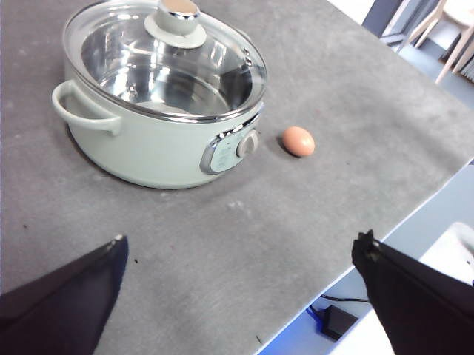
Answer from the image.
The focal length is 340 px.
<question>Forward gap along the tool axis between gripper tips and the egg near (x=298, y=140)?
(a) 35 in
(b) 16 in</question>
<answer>b</answer>
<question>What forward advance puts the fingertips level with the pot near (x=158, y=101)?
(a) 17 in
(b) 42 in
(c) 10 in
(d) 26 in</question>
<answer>a</answer>
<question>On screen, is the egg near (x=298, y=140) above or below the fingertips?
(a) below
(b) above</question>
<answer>b</answer>
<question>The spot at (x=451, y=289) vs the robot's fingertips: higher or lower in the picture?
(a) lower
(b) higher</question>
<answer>a</answer>
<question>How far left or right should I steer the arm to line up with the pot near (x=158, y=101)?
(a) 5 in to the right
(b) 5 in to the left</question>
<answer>b</answer>
